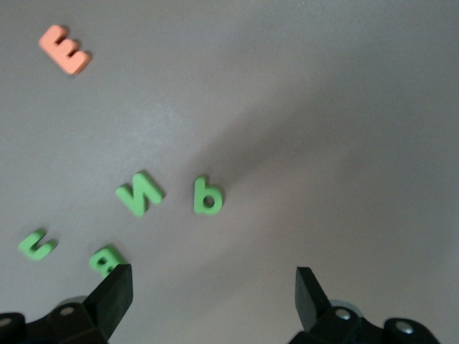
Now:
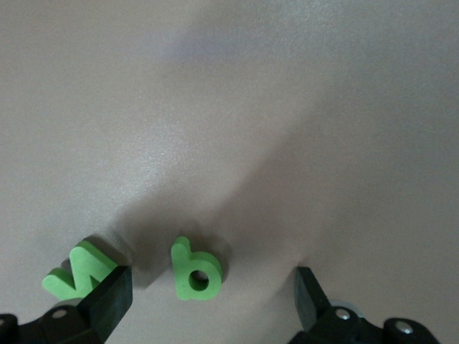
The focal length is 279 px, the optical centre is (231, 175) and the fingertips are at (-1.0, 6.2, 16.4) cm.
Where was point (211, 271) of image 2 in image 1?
[217, 196]
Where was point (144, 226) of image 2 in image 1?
[178, 168]
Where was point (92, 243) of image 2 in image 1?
[144, 173]
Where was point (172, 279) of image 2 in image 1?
[191, 200]
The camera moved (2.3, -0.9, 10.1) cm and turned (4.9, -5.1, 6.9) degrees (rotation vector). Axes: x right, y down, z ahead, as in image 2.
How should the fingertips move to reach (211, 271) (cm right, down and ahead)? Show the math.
Match in image 1: (217, 196)
Lens distortion: small
Without the rotation = (217, 196) rotated by (-4.9, 5.1, -6.9) degrees = (246, 220)
Disparity in y = 220 - 271 = -51 px
Pixels from centre = 220 - 175 = 45 px
Depth = (focal length * move down - pixels from centre * move ahead) / disparity = (279 * (-0.9) - 45 * 10.1) / (-51) = (-251.1 - 454.5) / (-51) = -705.6 / (-51) = 13.8 cm
Right of the camera = (x - centre x) * depth / focal length = (211 - 231) * 13.8 / 279 = -1.0 cm
Down from the camera = (y - centre y) * depth / focal length = (271 - 175) * 13.8 / 279 = 4.7 cm
Offset = (right, down, depth) - fingertips = (-1.0, 4.7, 13.8) - (-1.0, 6.2, 16.4) = (0.0, -1.5, -2.6) cm
Between the fingers? maybe
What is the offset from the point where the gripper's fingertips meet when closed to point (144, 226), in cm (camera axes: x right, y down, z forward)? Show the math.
Match in image 1: (178, 168)
Lens distortion: small
Without the rotation = (178, 168) rotated by (-4.9, 5.1, -6.9) degrees = (204, 197)
Disparity in x = 204 - 144 = 60 px
Pixels from centre = 204 - 231 = -27 px
Depth = (focal length * move right - pixels from centre * move ahead) / disparity = (279 * 2.3 - (-27) * 10.1) / 60 = (641.7 - (-272.7)) / 60 = 914.4 / 60 = 15.2 cm
Right of the camera = (x - centre x) * depth / focal length = (144 - 231) * 15.2 / 279 = -4.7 cm
Down from the camera = (y - centre y) * depth / focal length = (226 - 175) * 15.2 / 279 = 2.8 cm
Offset = (right, down, depth) - fingertips = (-4.7, 2.8, 15.2) - (-1.0, 6.2, 16.4) = (-3.7, -3.4, -1.2) cm
Between the fingers? no
